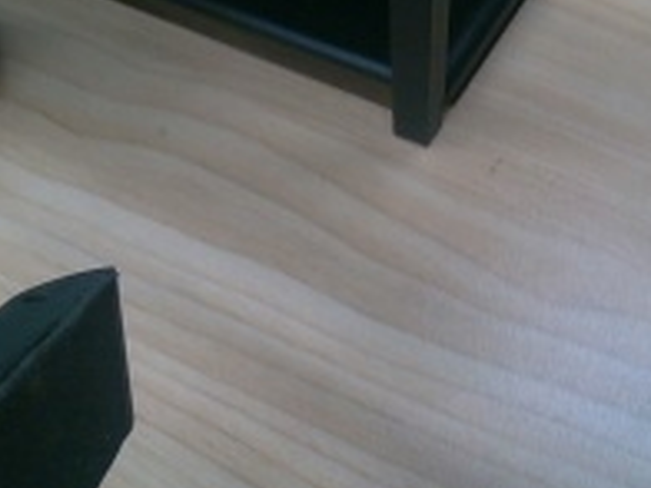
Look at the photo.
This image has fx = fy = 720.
### Which of the spot at pixel (4, 270) and the spot at pixel (293, 443) is at the greater distance from the camera?
the spot at pixel (4, 270)

### What's the depth of the spot at pixel (463, 44) in this frame?
172 millimeters

### Estimate the distance that separates the spot at pixel (264, 356) and the spot at pixel (4, 270).
62 millimeters

### How far off is the spot at pixel (370, 310) from whoever took this picture?
147 millimeters

### What's the camera depth reading for the spot at pixel (376, 127)?
173 millimeters

### Less than 300 millimeters from the camera: is that where the spot at pixel (141, 224) is? Reply YES or NO.
YES

### Camera distance of the spot at pixel (264, 356)?
144 millimeters

### If you stretched a string from the spot at pixel (376, 127) straight to the spot at pixel (463, 44), how long would it be?
29 millimeters

